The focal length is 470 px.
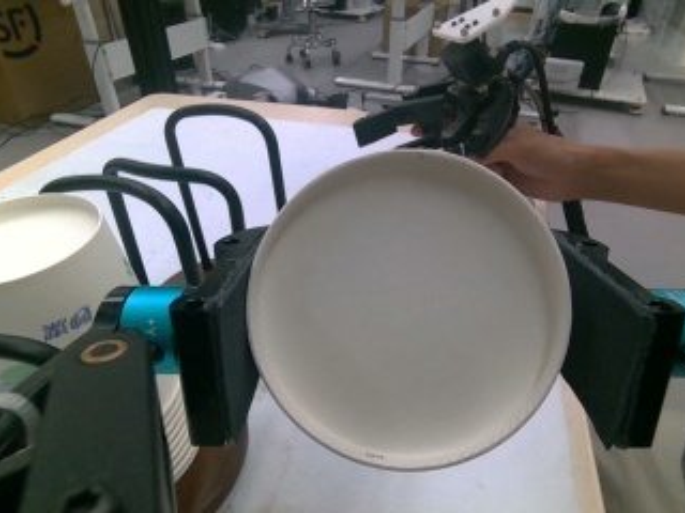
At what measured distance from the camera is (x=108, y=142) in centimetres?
55.2

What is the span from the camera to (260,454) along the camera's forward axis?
23.5 centimetres

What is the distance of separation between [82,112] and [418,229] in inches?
107.36

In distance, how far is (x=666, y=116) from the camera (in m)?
2.364

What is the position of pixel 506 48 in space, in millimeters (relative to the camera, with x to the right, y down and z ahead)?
(129, -164, 358)

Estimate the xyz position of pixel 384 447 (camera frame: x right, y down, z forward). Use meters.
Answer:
(0.007, 0.032, 0.078)

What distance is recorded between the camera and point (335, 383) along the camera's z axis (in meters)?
0.080

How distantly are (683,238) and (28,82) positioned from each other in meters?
2.815

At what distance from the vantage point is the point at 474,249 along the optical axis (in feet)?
0.263

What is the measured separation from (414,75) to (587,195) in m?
2.698

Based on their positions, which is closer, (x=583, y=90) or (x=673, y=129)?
(x=673, y=129)

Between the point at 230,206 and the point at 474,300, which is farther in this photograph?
the point at 230,206

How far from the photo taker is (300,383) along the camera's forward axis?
0.081 m

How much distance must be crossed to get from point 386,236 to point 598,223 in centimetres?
174.1

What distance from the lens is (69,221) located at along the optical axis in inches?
6.34

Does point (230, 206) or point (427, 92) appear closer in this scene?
point (230, 206)

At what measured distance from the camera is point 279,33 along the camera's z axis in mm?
3702
